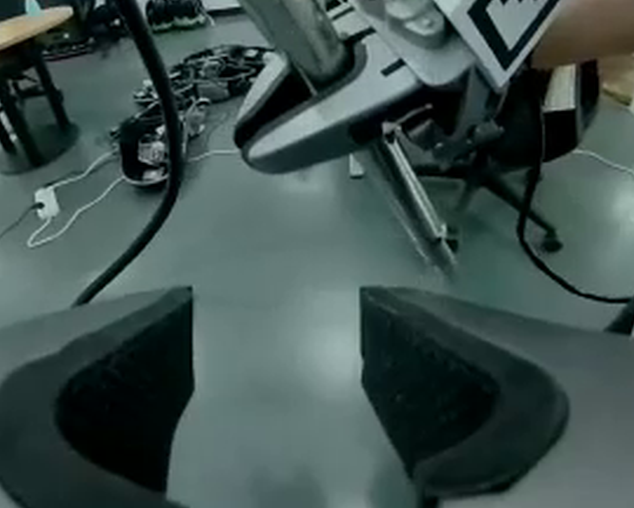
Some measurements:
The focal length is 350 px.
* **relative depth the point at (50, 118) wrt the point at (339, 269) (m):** 0.7
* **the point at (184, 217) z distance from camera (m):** 1.4
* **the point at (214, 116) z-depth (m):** 2.0
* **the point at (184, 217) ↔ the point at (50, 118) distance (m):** 1.6
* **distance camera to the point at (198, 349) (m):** 1.1
